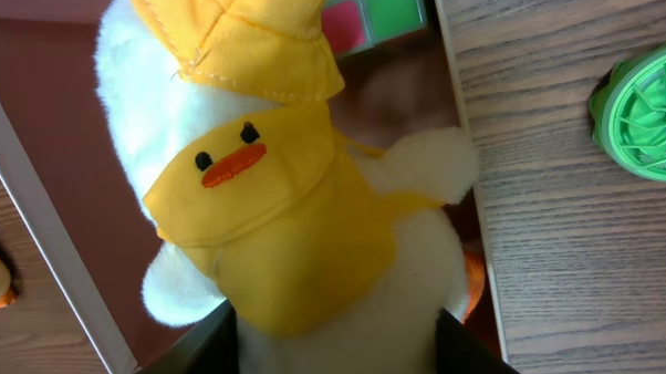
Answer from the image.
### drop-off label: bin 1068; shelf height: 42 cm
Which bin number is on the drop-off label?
The drop-off label says bin 1068.

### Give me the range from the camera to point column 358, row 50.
0.122 m

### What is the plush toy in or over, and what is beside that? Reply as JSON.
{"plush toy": "in or over the box", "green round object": "on the wooden surface, to the right of the box"}

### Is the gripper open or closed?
The gripper is open, with its two dark fingers apart at the bottom edge.

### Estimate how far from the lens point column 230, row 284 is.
0.071 m

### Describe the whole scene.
A white plush toy in a yellow cap and yellow outfit fills the middle of the view, over a shallow box with a reddish-brown inside. The box sits on a wood-grain surface, with a round green object to its right. Dark gripper fingers show at the bottom edge.

